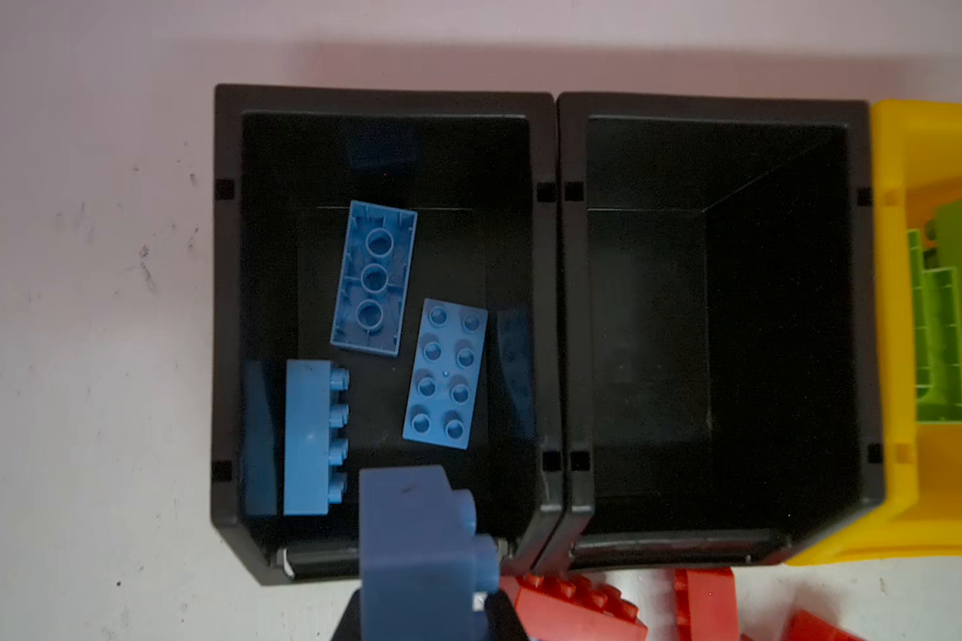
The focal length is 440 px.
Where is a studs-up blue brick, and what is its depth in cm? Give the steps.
Pixel: (445, 358)
Opposite edges: (413, 368), (477, 378)
Apparent size = √((477 - 413)² + (378 - 368)²) = 65 px
Actual size ≈ 3.1 cm
Depth = focal length · actual size / apparent size = 440 · 3.1 / 65 = 21.0 cm
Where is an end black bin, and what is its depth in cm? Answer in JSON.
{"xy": [454, 155], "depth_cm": 18.0}
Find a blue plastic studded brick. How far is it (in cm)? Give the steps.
Pixel: (368, 317)
Opposite edges: (363, 350), (384, 206)
Apparent size = √((384 - 363)² + (350 - 206)²) = 146 px
Actual size ≈ 6.6 cm
Depth = focal length · actual size / apparent size = 440 · 6.6 / 146 = 19.9 cm
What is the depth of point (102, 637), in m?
0.218
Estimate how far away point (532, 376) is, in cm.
16.1
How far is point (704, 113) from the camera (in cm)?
16.1
